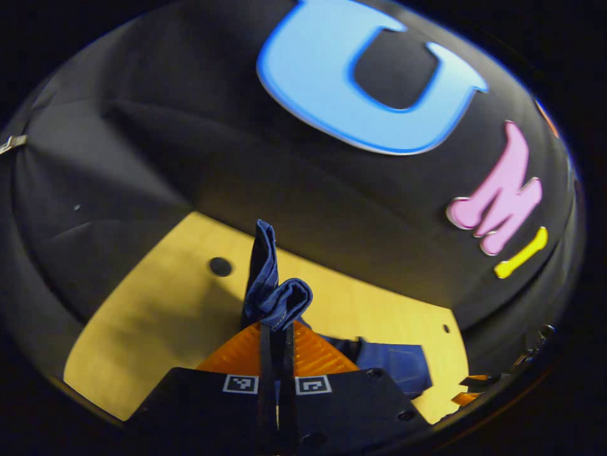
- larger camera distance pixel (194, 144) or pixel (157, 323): pixel (194, 144)
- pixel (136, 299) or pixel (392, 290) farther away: pixel (392, 290)
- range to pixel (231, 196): 39.9 centimeters
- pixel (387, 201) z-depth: 35.4 centimeters
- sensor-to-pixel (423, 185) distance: 32.1 centimeters
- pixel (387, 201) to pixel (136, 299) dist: 49.9 centimeters
